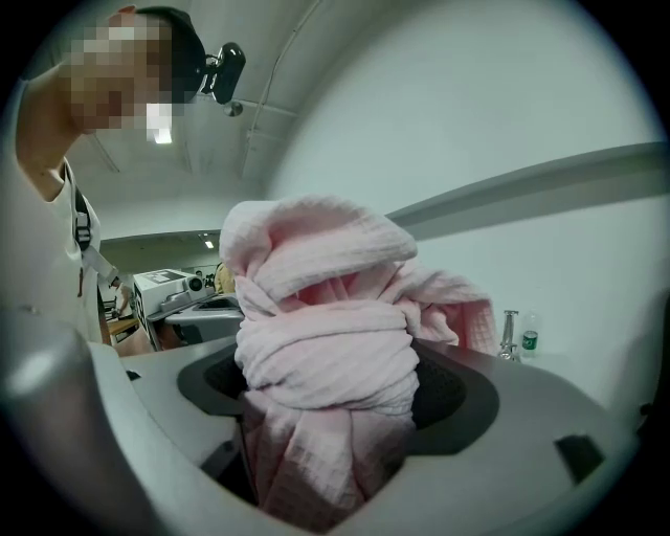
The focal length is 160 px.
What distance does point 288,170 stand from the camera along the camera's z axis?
171.8 cm

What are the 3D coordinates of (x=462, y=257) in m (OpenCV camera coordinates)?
(0.596, -0.034, 0.600)

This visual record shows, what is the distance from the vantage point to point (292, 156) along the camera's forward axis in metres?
1.587

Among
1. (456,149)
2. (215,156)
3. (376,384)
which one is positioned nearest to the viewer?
(376,384)

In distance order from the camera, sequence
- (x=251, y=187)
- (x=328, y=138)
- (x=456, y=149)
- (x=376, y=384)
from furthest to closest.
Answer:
(x=251, y=187) → (x=328, y=138) → (x=456, y=149) → (x=376, y=384)

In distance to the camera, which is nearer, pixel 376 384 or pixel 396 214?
pixel 376 384

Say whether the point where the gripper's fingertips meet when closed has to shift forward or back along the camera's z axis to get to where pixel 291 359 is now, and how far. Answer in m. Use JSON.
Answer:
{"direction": "back", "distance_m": 0.052}

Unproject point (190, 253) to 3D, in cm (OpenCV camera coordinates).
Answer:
(-383.7, -28.9, 348.0)

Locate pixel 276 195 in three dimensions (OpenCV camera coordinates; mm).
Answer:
(-779, -1000, 2119)

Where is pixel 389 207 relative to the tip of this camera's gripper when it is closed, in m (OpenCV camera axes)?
(0.298, -0.333, 0.626)

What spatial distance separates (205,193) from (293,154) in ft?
6.239

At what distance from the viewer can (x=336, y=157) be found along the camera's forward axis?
1007 mm

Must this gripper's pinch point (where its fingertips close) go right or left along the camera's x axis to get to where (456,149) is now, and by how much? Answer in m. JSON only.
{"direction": "right", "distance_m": 0.486}

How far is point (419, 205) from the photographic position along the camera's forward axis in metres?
0.656

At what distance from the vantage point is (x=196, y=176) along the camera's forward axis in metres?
2.111

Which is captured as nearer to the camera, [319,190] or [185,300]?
[185,300]

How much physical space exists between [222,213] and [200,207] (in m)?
0.404

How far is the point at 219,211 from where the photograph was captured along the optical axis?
2373mm

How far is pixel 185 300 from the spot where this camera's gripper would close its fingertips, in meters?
0.173

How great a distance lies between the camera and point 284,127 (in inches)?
63.48

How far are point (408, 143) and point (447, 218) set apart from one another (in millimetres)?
391

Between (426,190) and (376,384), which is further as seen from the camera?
(426,190)

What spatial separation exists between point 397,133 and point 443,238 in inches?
22.16

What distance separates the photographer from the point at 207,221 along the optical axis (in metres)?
2.260

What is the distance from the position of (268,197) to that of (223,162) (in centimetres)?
112.3

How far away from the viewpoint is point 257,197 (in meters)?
2.761

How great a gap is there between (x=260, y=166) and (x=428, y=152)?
9.034ft
